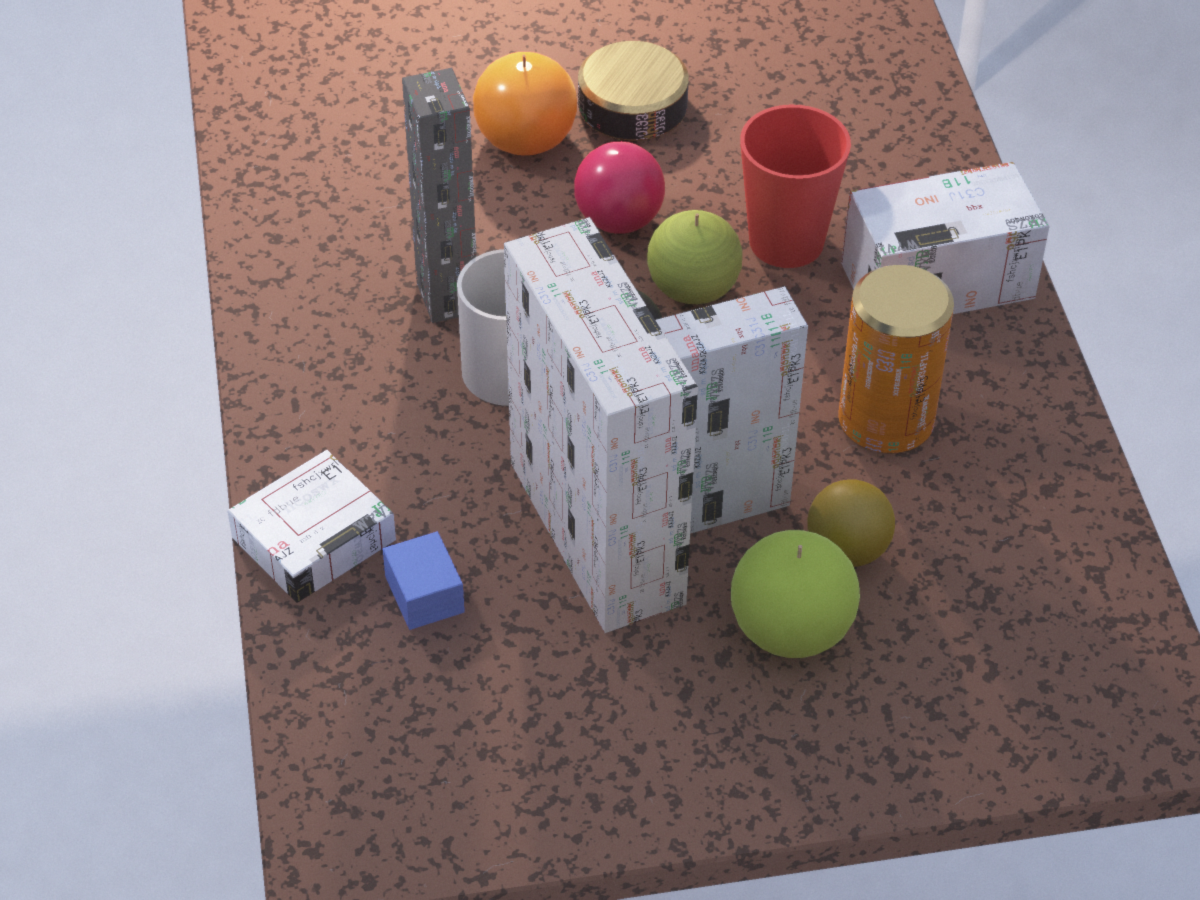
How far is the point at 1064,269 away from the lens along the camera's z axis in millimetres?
2892

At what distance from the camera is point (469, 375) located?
166.5 centimetres

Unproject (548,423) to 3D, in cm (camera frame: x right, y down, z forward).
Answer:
(-3.2, -1.7, 150.9)

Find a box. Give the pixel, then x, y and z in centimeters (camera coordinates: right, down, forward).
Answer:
[742, 402], at (8.9, -3.0, 151.2)

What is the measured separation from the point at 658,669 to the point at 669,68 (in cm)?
54.5

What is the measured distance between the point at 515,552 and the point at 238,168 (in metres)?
0.43

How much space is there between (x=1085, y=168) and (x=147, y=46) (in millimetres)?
1219

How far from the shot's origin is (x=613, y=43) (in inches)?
73.72

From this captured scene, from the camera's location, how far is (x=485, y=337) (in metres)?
1.62

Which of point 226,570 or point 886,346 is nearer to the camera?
point 886,346

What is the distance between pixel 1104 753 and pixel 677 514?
30.0cm

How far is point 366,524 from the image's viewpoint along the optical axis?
1.56m

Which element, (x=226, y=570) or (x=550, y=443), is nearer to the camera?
(x=550, y=443)

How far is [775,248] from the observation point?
1744mm

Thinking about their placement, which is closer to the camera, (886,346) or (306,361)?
(886,346)

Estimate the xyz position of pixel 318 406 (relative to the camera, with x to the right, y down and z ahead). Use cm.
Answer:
(-19.4, -3.0, 166.7)

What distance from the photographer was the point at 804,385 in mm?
1683

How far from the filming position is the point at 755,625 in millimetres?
1490
